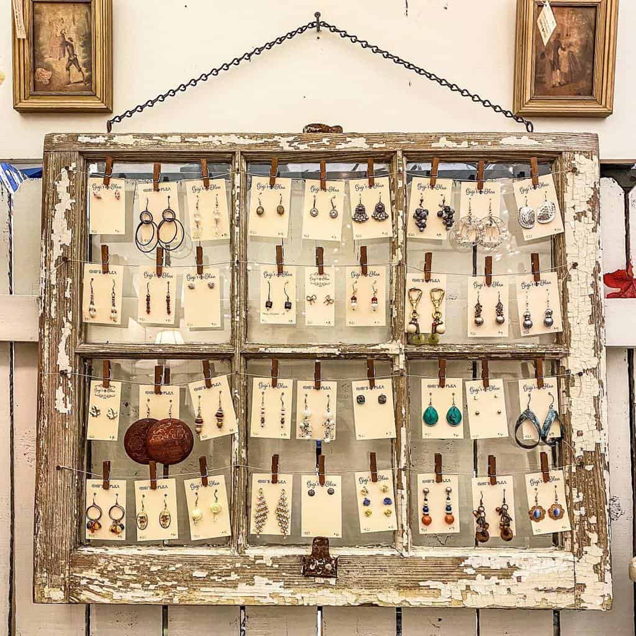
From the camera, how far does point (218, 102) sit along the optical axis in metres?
1.44

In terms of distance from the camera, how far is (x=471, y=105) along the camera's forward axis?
1437mm

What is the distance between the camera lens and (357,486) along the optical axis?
1.29 meters

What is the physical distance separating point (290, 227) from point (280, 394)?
13.9 inches

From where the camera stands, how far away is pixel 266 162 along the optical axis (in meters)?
1.34

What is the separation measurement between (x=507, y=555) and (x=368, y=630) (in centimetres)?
36

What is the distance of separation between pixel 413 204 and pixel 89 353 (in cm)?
74

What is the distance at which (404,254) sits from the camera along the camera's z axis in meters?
1.29

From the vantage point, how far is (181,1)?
145cm

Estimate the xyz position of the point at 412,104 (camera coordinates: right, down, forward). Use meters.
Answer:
(0.21, -0.49, 1.44)

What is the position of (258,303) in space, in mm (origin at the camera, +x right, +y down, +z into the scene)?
(-126, -31, 1325)

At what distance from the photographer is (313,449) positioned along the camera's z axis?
132 cm

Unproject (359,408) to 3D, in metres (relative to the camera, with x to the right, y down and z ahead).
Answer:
(0.08, 0.19, 1.29)

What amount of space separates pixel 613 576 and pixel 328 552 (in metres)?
0.65

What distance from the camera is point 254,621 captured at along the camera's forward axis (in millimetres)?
1393

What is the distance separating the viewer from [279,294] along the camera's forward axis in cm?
131

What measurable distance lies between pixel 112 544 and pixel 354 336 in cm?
67

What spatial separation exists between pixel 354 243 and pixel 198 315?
36cm
